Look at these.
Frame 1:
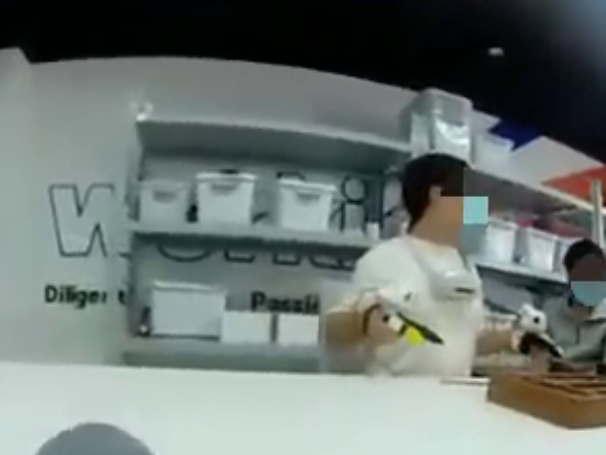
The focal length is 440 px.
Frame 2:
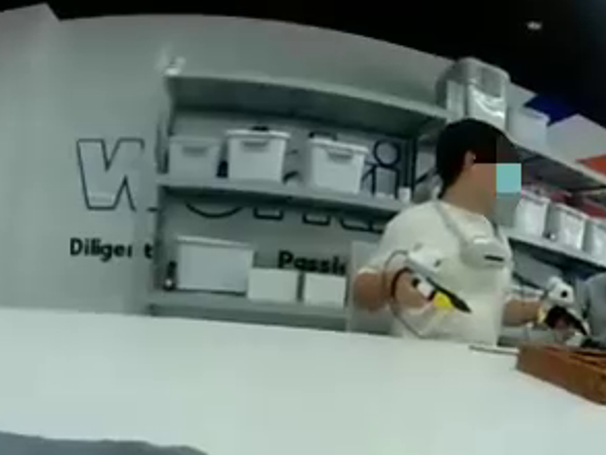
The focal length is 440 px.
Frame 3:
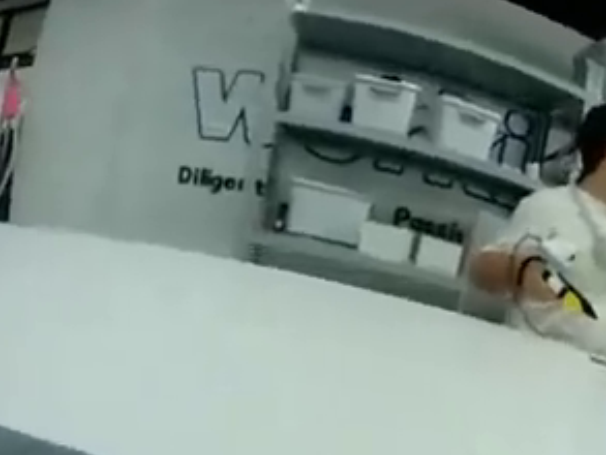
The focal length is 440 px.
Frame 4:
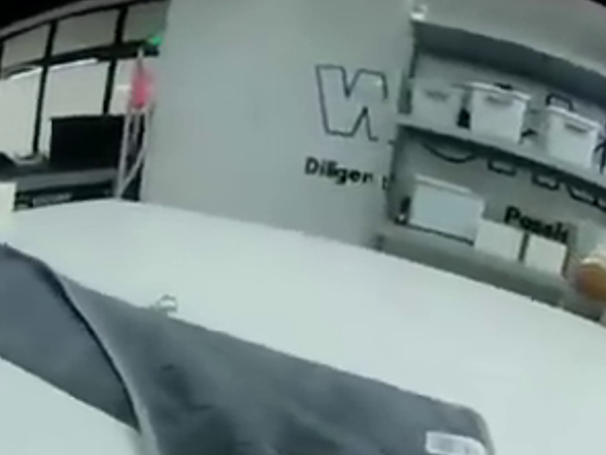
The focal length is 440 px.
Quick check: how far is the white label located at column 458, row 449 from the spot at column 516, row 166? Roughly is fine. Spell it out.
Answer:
two hundred fifty-four centimetres
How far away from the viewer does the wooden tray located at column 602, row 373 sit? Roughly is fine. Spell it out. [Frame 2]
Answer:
fifty-five centimetres
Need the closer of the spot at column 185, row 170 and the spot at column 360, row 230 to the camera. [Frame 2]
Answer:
the spot at column 185, row 170
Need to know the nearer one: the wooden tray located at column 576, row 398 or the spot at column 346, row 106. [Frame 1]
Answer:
the wooden tray located at column 576, row 398
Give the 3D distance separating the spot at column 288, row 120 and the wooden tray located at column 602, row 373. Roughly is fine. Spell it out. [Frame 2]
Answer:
two hundred thirty-seven centimetres
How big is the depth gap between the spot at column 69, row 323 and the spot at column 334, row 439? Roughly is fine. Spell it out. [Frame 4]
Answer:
twelve centimetres
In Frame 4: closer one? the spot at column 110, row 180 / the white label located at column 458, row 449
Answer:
the white label located at column 458, row 449
